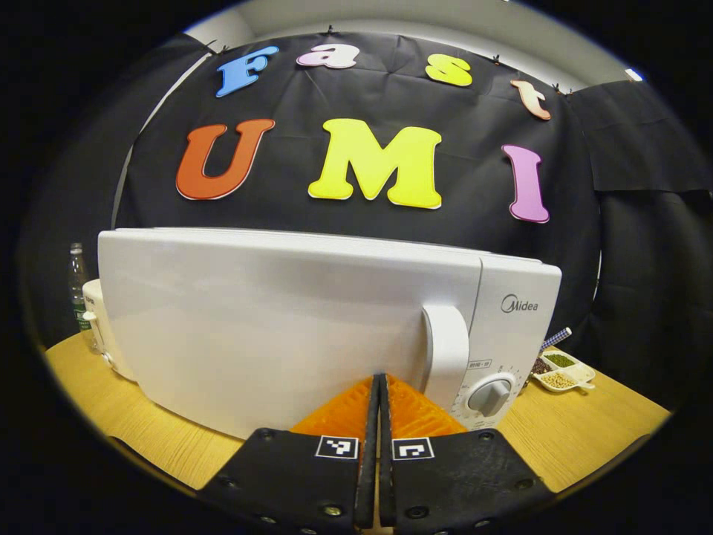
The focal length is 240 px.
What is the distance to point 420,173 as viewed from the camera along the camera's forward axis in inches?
21.73

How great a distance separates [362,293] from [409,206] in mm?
480

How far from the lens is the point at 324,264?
0.423 ft

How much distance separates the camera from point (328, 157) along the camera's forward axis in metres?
0.551

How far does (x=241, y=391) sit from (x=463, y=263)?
0.185m

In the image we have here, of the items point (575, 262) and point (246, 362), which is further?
point (575, 262)

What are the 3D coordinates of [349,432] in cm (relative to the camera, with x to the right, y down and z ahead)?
(-0.6, 8.0, 7.9)

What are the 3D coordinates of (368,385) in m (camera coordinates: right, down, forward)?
(0.005, 0.081, 0.128)

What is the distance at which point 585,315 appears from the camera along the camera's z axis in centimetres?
52.9

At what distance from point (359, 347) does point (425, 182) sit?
1.780 feet

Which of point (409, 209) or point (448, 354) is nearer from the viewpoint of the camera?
point (448, 354)

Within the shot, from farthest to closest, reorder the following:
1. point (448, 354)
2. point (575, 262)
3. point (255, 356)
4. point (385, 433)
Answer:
point (575, 262) → point (255, 356) → point (448, 354) → point (385, 433)

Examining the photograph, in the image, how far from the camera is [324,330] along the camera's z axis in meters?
0.134

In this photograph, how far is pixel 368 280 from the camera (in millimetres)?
130

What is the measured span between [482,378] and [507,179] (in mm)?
647

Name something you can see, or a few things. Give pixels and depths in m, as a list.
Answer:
- door (269,327): 0.133 m

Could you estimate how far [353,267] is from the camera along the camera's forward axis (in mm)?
129

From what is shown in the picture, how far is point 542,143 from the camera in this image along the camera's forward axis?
51.6cm
